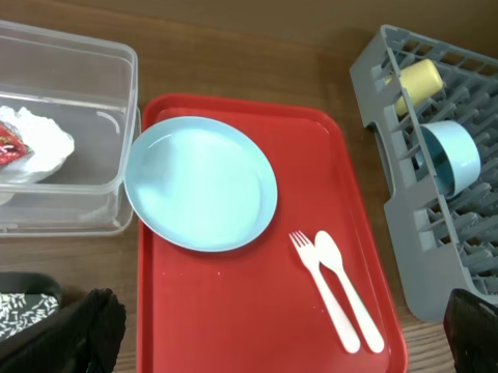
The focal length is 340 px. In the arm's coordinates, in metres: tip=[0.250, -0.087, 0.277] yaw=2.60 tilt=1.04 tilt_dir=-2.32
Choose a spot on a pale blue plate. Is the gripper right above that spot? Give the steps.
Pale blue plate: pixel (199, 176)
Where the gripper would land: (183, 365)
Offset right in the image ≈ -0.013 m, after correcting for the viewing angle (in raw pixels, the point is right of the landing spot)
Offset up in the image ≈ 0.216 m
Image right, in the arm's axes = (cos(yaw), sin(yaw)) = (cos(2.60), sin(2.60)) = (-0.857, 0.516)
Image up, in the arm's axes = (-sin(yaw), cos(yaw)) = (-0.516, -0.857)
Move = offset right × image right + offset up × image up = -0.013 × (-0.857, 0.516) + 0.216 × (-0.516, -0.857) = (-0.100, -0.192) m
New position = tip + move = (0.250, -0.087) + (-0.100, -0.192) = (0.150, -0.279) m
Length of the move = √((-0.100)² + (-0.192)²) = 0.216 m
Lined up (within 0.02 m)? 0.216 ≥ 0.02, so no
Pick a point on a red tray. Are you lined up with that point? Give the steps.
Red tray: pixel (234, 317)
Where the gripper would land: (183, 365)
Offset right in the image ≈ 0.047 m
Offset up in the image ≈ 0.048 m
Image right, in the arm's axes = (cos(yaw), sin(yaw)) = (cos(2.60), sin(2.60)) = (-0.857, 0.516)
Image up, in the arm's axes = (-sin(yaw), cos(yaw)) = (-0.516, -0.857)
Move = offset right × image right + offset up × image up = 0.047 × (-0.857, 0.516) + 0.048 × (-0.516, -0.857) = (-0.065, -0.017) m
New position = tip + move = (0.250, -0.087) + (-0.065, -0.017) = (0.185, -0.104) m
Length of the move = √((-0.065)² + (-0.017)²) = 0.067 m
Lined up (within 0.02 m)? 0.067 ≥ 0.02, so no
